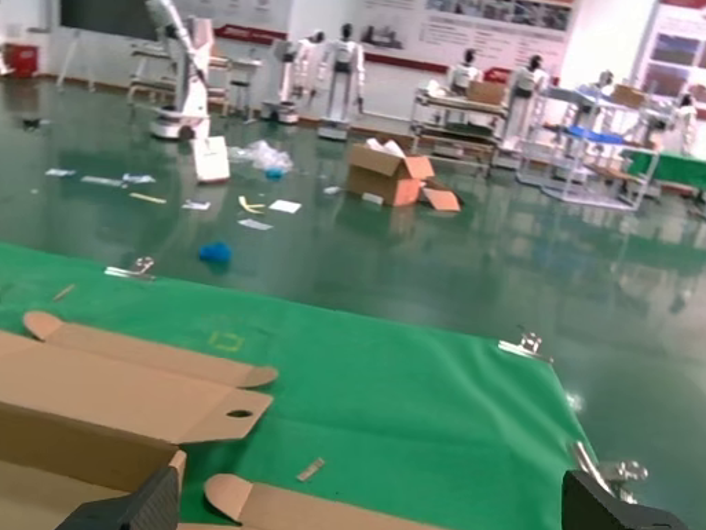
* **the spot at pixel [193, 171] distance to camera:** 4.40 m
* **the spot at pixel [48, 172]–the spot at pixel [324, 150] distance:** 3.17 m
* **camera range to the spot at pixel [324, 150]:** 6.20 m
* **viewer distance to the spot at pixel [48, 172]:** 3.66 m
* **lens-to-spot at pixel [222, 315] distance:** 0.74 m
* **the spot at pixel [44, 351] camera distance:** 0.57 m
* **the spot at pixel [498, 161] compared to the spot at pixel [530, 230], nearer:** the spot at pixel [530, 230]
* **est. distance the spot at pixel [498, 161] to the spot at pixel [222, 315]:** 6.02 m
